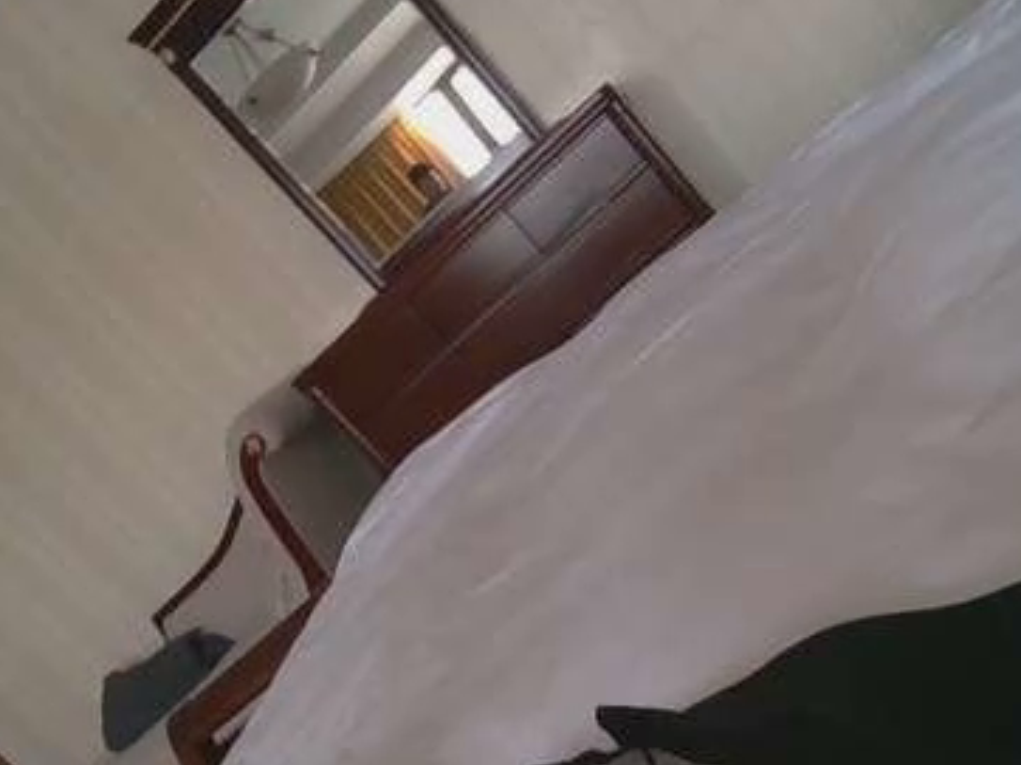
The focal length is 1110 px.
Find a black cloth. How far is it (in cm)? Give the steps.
Pixel: (139, 693)
Edges: (101, 723), (214, 633)
Size in pixels = √((214 - 101)² + (723 - 633)²) = 144 px
True size ≈ 45.5 cm
Distance = focal length · true size / size in pixels = 1110 · 45.5 / 144 = 350.7 cm
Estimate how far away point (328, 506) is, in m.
3.08
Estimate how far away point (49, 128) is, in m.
3.27
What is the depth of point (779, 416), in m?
0.56
